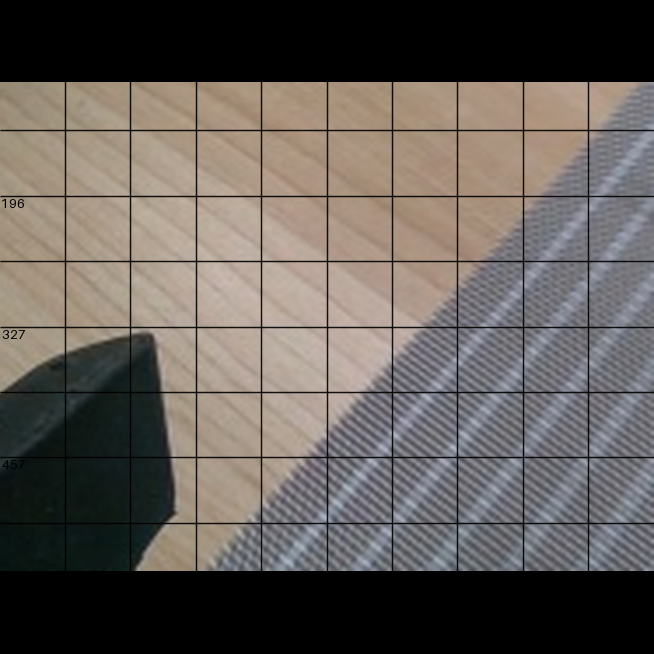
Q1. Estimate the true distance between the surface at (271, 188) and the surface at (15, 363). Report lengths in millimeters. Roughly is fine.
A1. About 75 mm.

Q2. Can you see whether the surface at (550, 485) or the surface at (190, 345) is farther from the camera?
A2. The more distant is the surface at (190, 345).

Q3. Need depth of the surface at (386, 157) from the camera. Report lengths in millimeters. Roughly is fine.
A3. About 212 mm.

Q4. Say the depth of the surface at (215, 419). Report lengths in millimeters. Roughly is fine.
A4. Looks like 183 mm.

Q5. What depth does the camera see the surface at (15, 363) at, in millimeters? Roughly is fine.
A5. That's 195 mm.

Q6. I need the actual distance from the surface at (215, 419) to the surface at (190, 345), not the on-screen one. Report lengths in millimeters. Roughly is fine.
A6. Roughly 21 mm in a straight line.

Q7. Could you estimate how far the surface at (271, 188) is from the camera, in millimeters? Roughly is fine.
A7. The surface at (271, 188) sits about 212 mm away.

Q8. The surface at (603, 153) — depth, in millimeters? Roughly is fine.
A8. The depth is 205 mm.

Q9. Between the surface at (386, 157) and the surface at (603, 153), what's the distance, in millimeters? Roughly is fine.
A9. Looks like 61 mm.

